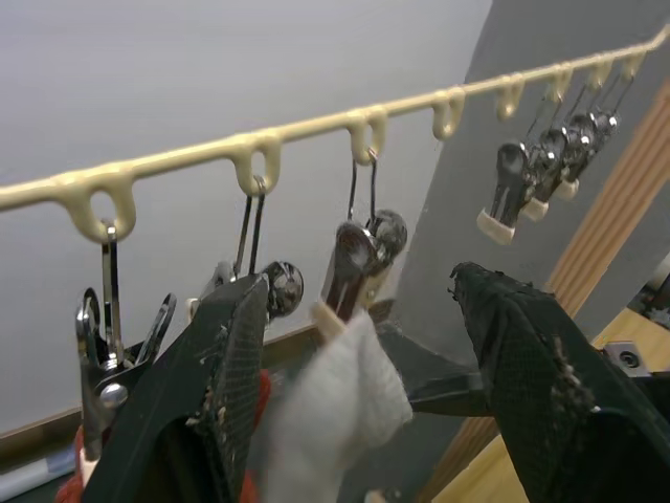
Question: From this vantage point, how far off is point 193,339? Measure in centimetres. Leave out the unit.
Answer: 7.1

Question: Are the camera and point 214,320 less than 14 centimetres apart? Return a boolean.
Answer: True

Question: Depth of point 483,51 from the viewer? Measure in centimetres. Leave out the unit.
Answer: 88.2

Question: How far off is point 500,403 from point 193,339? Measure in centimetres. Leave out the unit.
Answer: 6.0

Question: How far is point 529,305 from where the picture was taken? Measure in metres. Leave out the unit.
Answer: 0.076

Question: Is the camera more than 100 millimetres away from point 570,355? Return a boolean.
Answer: False

